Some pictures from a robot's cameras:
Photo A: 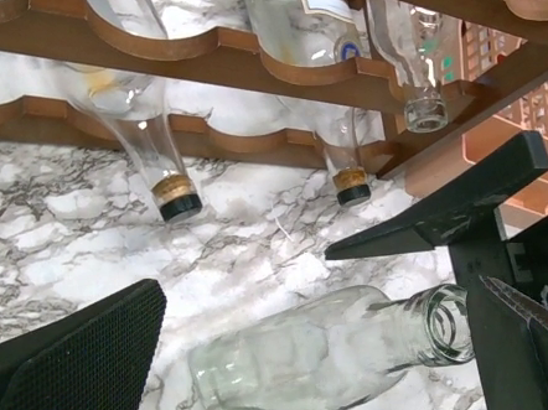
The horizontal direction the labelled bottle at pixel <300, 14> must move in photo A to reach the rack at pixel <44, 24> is left.
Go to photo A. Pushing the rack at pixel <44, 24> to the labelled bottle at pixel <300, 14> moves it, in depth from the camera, farther
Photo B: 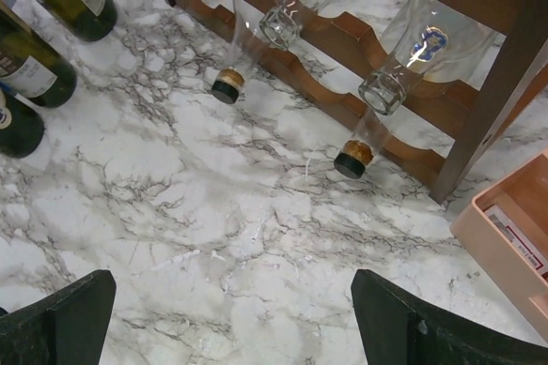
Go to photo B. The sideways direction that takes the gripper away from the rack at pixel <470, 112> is left.
